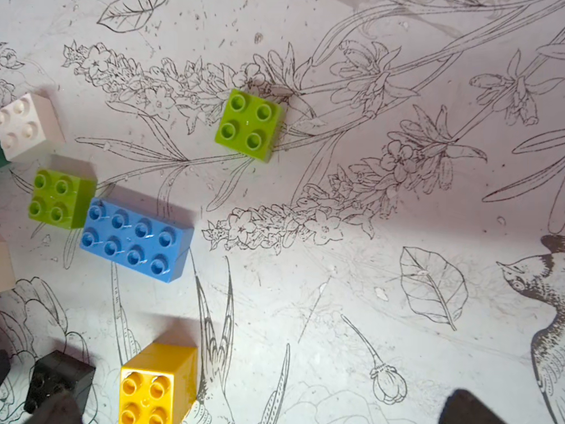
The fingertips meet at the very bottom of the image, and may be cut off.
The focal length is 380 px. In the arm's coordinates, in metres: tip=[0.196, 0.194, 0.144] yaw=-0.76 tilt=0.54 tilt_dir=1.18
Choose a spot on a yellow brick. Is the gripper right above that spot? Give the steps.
Yellow brick: at (158, 384)
Spot straight below the gripper: (309, 298)
Error right in the picture ≈ -0.077 m
Error up in the picture ≈ -0.038 m
Picture right, in the arm's axes = (cos(yaw), sin(yaw)) = (cos(-0.76), sin(-0.76)) = (0.725, -0.689)
Picture up, in the arm's axes = (-sin(yaw), cos(yaw)) = (0.689, 0.725)
Move = error right * picture right + error up * picture up = -0.077 * (0.725, -0.689) + (-0.038) * (0.689, 0.725) = (-0.082, 0.026) m
Goal = tip + move = (0.196, 0.194) + (-0.082, 0.026) = (0.114, 0.220) m
Distance to move = sqrt((-0.082)^2 + 0.026^2) = 0.086 m
Lined up (within 0.02 m)? 0.086 >= 0.02, so no
